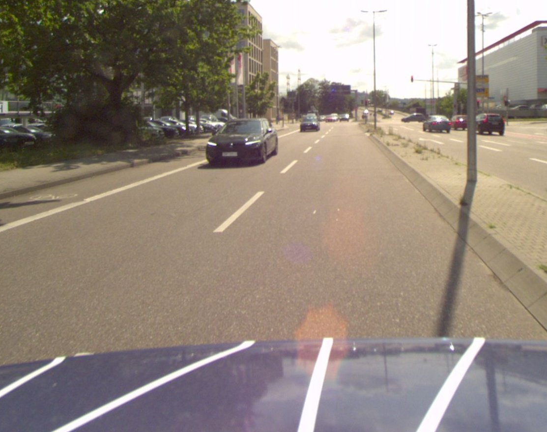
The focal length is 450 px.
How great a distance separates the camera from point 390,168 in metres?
12.2

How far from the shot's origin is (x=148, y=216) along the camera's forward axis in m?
8.18

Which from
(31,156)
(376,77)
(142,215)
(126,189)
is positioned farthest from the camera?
(376,77)

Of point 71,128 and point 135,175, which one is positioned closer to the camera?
point 135,175

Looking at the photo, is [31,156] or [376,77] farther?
[376,77]

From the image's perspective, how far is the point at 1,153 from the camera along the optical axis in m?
15.7

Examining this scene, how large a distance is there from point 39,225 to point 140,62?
43.3ft

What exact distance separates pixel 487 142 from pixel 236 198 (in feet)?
60.5

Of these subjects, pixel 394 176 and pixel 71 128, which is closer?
pixel 394 176

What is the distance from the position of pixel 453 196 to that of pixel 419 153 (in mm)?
6874

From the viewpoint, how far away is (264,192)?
9762mm

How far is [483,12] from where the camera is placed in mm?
49906

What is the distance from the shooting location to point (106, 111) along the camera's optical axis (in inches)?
873

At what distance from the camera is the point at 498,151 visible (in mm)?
17502

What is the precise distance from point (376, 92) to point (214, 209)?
30.8 m

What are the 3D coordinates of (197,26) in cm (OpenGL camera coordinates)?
(-334, 832, -1898)

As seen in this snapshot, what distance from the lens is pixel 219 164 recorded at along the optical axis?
1521 cm

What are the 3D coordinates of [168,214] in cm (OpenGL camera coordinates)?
(-176, 9, -823)

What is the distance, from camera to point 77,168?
14700 mm

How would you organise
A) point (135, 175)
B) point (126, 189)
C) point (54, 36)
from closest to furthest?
1. point (126, 189)
2. point (135, 175)
3. point (54, 36)

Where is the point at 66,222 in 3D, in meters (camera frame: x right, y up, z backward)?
(-3.38, -0.02, -8.17)

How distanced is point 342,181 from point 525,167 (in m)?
5.81

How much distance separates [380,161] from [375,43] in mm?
25006
